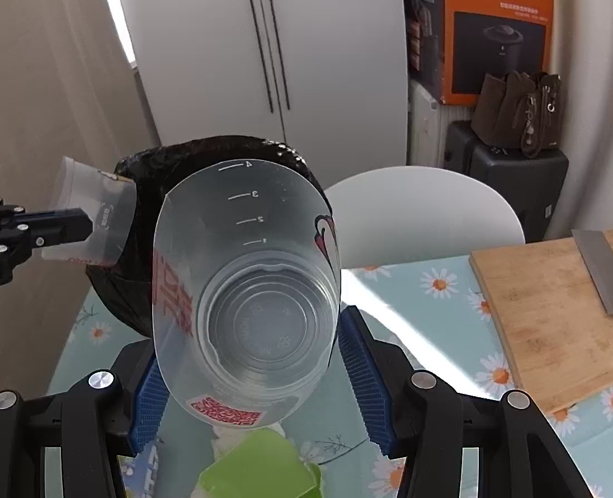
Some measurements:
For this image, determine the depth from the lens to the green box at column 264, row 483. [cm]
Approximately 25.5 centimetres
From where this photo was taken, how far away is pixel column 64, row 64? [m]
Approximately 0.626 metres
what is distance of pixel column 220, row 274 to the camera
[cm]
Approximately 9.2 centimetres
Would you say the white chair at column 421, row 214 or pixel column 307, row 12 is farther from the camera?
Pixel column 307, row 12
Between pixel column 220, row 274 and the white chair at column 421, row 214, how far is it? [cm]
Approximately 47.8 centimetres
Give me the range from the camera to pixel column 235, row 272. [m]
Approximately 0.092 metres
